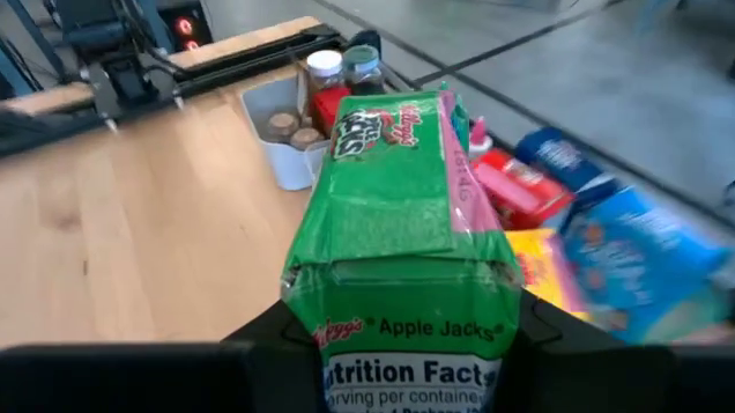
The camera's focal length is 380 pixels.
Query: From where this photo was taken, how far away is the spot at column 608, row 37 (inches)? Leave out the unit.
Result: 100
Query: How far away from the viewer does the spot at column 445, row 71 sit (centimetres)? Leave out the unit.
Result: 234
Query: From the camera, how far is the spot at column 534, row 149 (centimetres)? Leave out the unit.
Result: 31
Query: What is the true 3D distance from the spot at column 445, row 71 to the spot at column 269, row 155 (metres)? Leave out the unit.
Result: 2.16
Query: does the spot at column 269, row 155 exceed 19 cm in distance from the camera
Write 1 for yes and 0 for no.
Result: 1
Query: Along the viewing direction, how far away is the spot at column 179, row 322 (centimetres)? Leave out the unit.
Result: 36
